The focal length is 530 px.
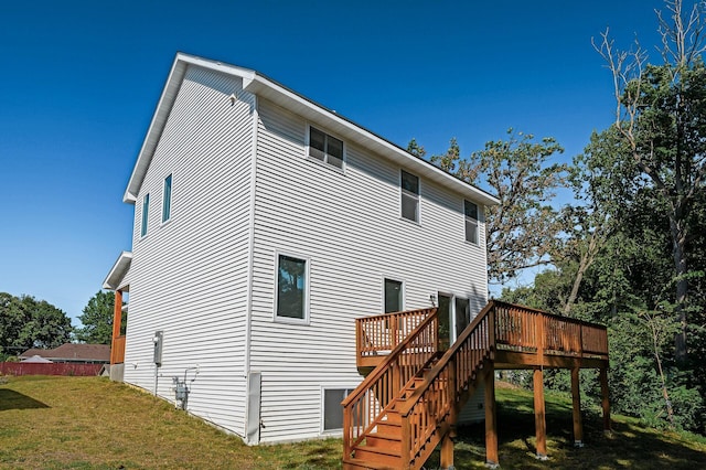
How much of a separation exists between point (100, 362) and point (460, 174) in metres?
42.4

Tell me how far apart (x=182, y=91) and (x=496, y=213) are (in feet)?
60.6

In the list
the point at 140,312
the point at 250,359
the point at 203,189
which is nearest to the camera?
the point at 250,359

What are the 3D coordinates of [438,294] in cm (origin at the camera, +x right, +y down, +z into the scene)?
(244, 168, 1519)

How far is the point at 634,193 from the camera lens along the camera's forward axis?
25.9m

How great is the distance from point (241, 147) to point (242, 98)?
45.2 inches

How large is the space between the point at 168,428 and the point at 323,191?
5.98m

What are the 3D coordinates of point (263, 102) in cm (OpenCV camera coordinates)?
(-193, -286, 1145)

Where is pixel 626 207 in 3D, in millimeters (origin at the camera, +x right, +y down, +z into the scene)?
(13559, -1342, 26438)

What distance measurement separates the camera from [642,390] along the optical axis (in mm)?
19266

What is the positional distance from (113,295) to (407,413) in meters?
68.3

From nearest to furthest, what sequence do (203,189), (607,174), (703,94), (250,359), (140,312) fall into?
(250,359) → (203,189) → (140,312) → (703,94) → (607,174)

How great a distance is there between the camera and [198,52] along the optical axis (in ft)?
45.6

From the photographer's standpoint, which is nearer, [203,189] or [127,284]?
[203,189]

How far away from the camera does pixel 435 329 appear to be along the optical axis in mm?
11117

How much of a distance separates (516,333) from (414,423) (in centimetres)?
348

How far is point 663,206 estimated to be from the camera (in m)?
24.1

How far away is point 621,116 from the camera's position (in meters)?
23.0

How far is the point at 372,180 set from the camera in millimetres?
13828

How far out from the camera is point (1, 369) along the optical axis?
99.3ft

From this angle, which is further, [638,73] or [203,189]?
[638,73]

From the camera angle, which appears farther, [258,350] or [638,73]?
[638,73]

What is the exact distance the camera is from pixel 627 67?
22797mm
